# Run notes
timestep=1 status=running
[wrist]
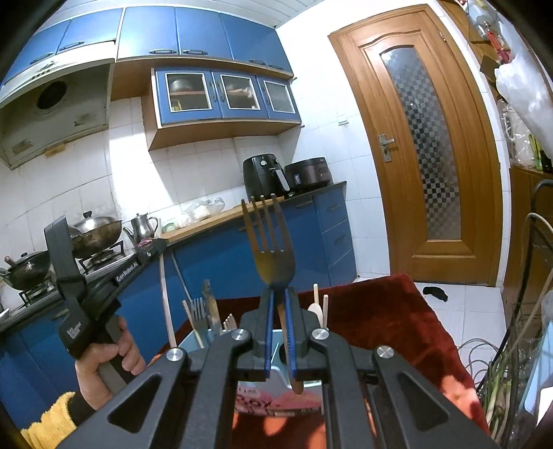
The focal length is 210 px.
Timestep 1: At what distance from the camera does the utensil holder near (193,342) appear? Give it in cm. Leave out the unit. 26.3
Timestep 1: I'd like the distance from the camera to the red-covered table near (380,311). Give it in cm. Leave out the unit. 35.5
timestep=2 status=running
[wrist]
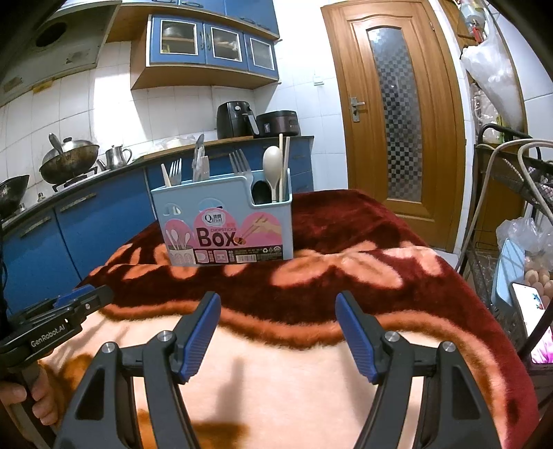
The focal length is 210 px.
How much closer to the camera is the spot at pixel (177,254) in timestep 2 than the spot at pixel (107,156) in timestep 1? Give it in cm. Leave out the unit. 56.5
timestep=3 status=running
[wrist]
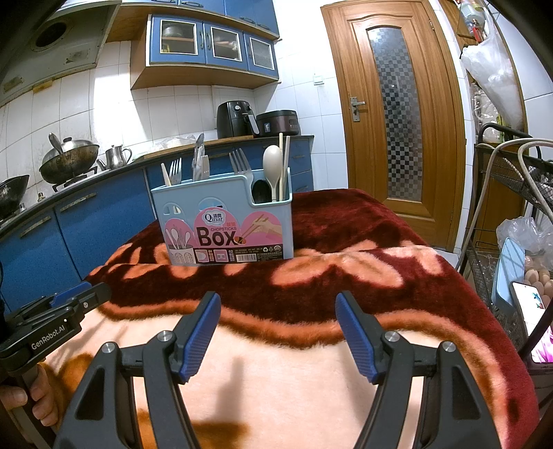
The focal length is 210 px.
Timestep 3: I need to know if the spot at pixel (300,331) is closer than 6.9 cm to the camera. no
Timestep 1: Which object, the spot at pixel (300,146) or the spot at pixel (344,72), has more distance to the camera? spot at pixel (300,146)
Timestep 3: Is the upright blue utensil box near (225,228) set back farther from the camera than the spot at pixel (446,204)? no
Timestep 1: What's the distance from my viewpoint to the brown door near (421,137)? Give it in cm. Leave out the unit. 95.2
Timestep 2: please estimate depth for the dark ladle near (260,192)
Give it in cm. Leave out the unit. 28.9
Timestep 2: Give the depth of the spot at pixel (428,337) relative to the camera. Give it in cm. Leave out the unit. 11.9
